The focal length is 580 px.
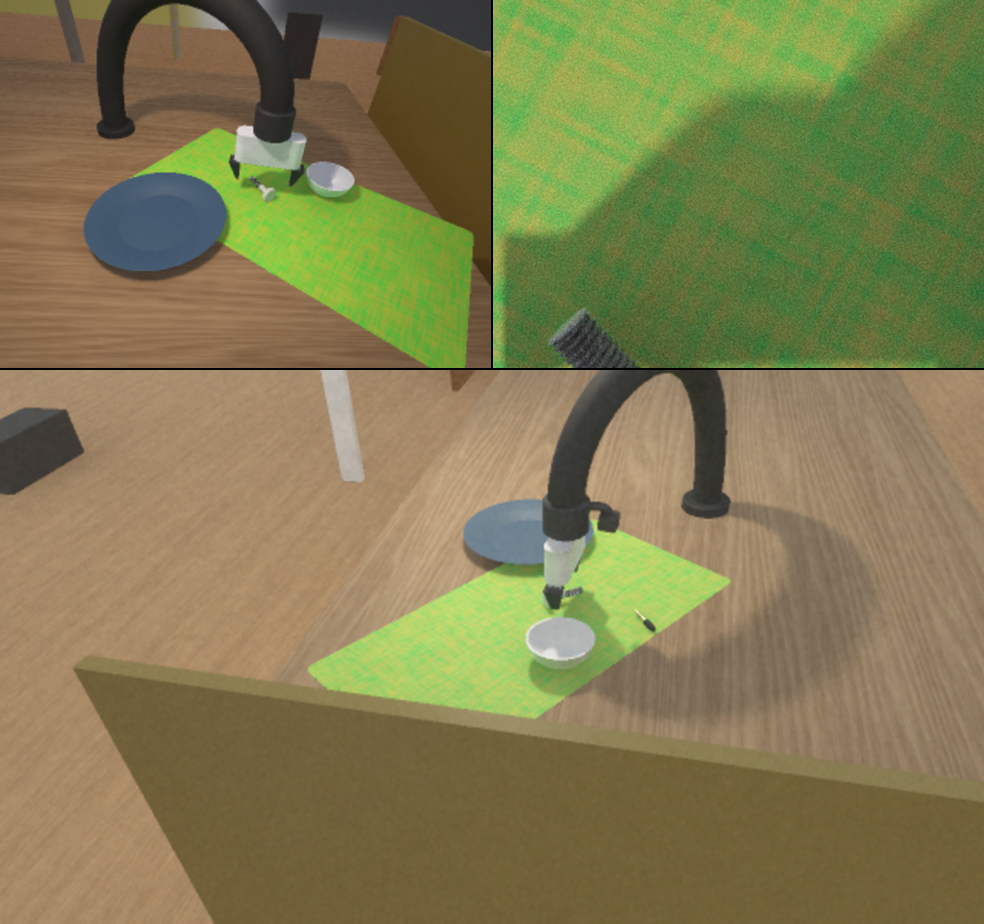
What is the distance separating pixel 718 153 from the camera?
14.7 centimetres

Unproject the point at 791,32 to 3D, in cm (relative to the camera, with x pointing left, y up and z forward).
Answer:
(-1.3, 3.8, 14.6)

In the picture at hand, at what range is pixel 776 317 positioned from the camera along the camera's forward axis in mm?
151

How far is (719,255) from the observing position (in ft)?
0.488

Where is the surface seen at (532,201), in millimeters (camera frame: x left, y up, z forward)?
(53, -5, 143)

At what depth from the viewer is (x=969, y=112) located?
15.2cm

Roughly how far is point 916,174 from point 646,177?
69 millimetres

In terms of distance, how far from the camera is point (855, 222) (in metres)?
0.151

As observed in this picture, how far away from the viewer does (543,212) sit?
5.66 inches

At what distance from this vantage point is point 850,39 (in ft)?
0.484

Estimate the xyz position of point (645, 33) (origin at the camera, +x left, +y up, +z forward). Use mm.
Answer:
(23, 38, 143)

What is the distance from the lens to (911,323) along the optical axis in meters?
0.154

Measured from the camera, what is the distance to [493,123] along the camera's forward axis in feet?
0.463
